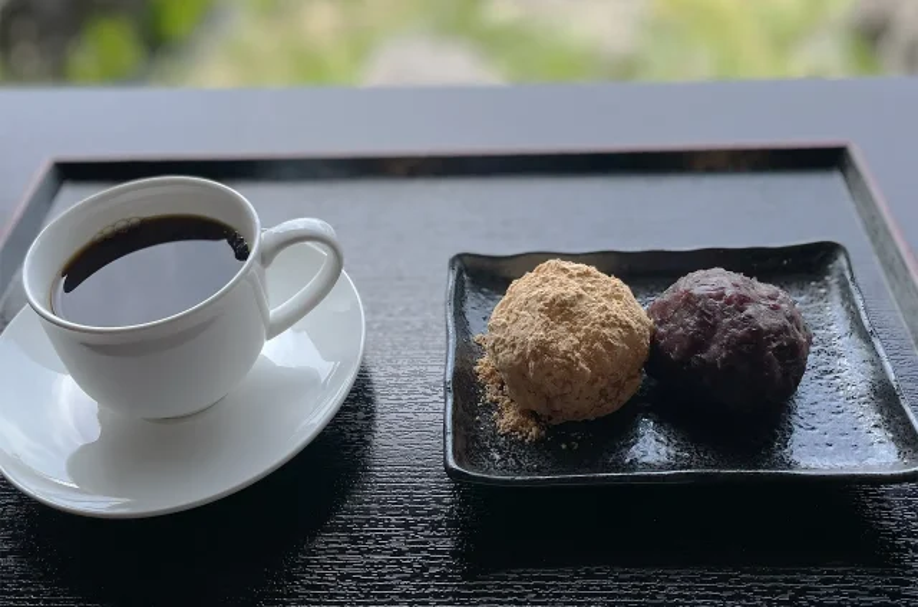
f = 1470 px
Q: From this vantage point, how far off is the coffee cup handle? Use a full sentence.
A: From where the picture was taken, the coffee cup handle is about 52.1cm away.
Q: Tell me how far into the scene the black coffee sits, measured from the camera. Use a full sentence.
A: The estimated depth of the black coffee from the camera is 51.3cm.
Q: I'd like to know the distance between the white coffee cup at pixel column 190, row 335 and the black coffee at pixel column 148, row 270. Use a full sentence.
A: The estimated distance from the black coffee at pixel column 148, row 270 to the white coffee cup at pixel column 190, row 335 is 4.7cm.
